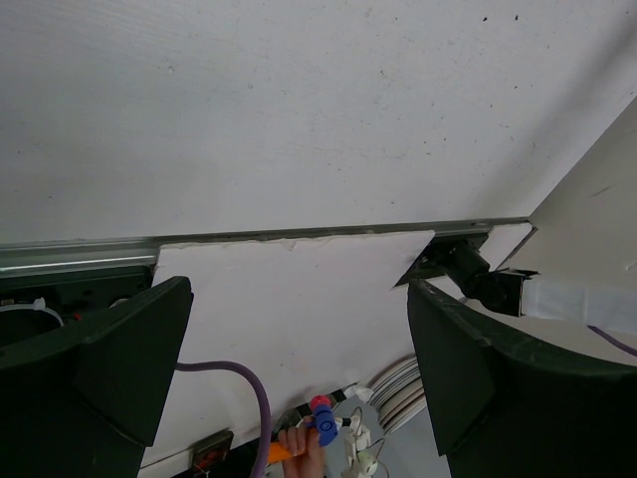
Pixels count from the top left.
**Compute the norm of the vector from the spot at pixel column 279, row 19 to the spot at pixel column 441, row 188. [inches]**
13.2 in

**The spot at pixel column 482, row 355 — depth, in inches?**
3.3 in

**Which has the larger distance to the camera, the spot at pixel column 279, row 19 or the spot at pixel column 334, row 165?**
the spot at pixel column 334, row 165

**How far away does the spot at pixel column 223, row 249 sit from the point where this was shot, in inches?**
14.1 in

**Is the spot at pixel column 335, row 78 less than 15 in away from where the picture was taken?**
yes

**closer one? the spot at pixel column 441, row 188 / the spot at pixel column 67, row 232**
the spot at pixel column 67, row 232

